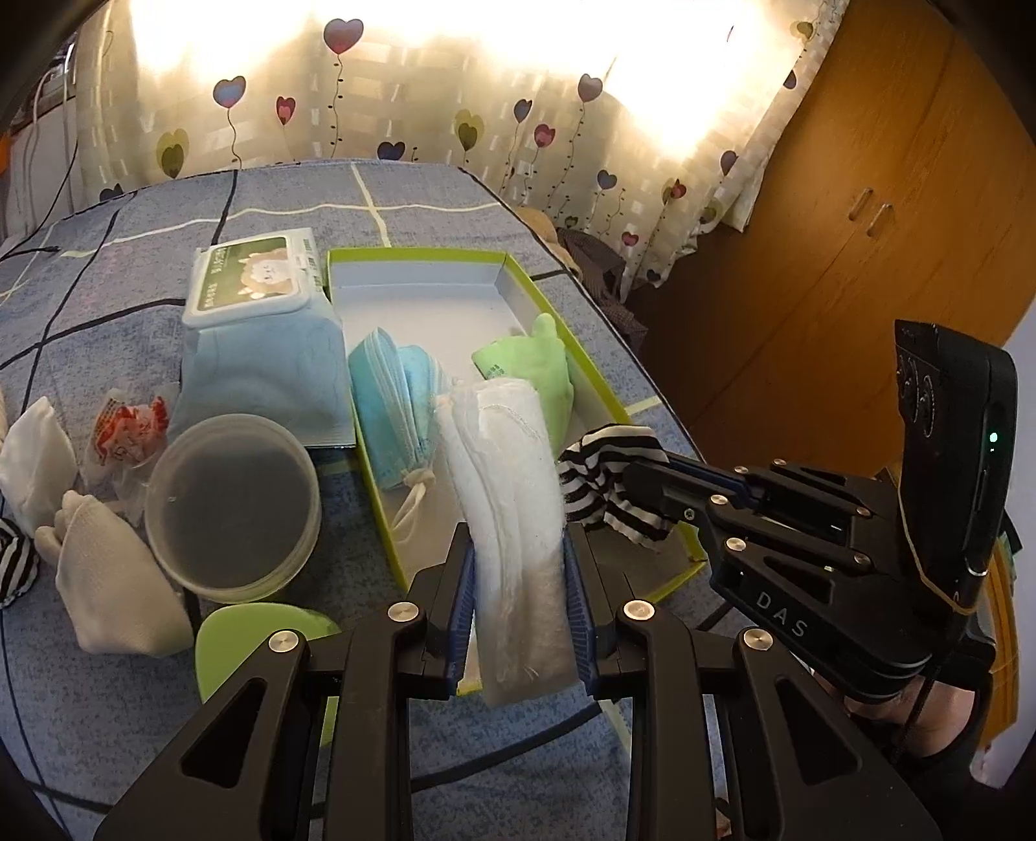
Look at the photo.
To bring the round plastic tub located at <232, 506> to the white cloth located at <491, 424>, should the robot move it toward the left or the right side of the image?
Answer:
right
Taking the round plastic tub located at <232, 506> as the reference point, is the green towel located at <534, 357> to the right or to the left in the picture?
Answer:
right
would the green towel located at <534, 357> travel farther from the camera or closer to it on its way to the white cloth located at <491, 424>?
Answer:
closer
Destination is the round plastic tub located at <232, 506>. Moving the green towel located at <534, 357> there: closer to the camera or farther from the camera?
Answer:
closer
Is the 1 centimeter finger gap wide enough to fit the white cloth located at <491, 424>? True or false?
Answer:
false
